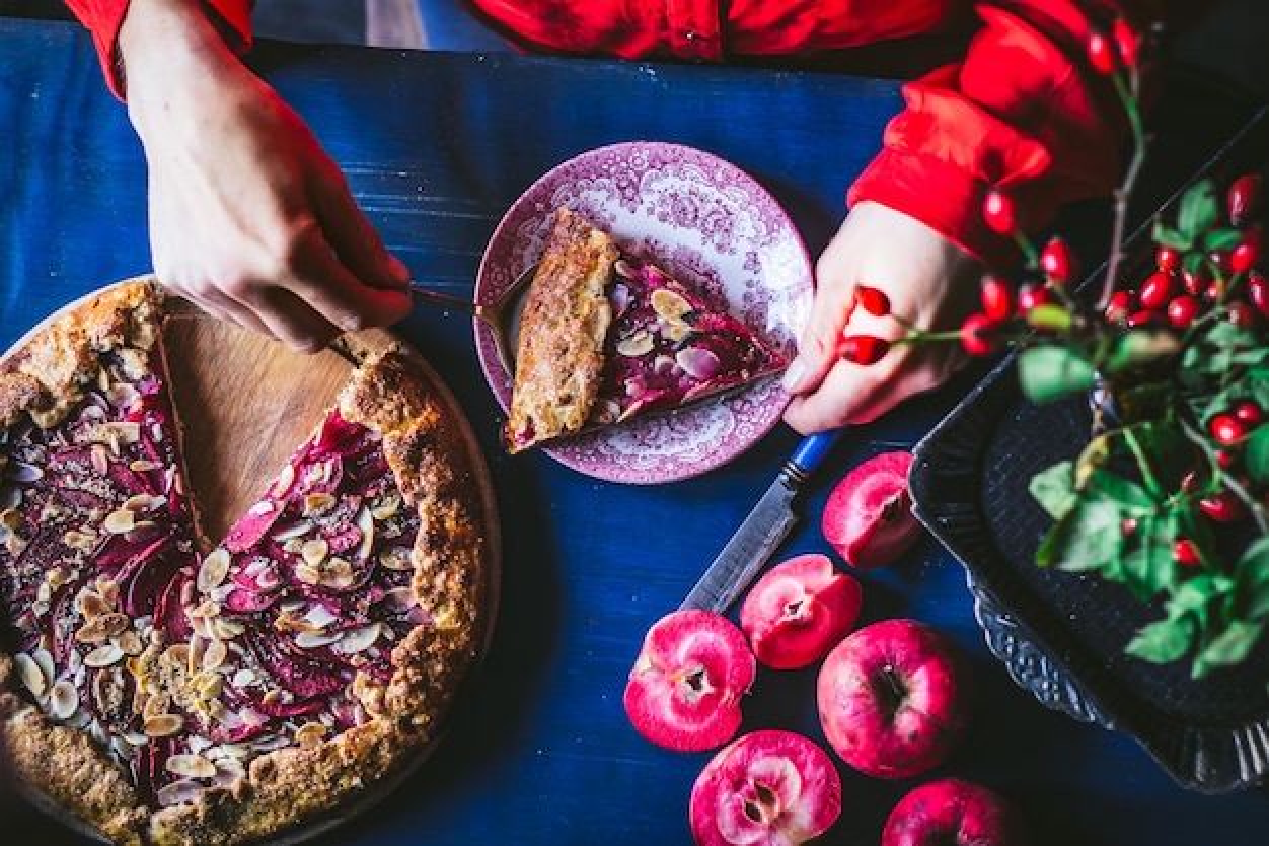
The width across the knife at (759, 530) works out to 2 centimeters.
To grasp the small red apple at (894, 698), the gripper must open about 8 centimeters.
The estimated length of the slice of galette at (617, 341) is 14 centimeters.
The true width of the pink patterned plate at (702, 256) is 18 centimeters.
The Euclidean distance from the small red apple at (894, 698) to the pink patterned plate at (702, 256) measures 25 centimeters.
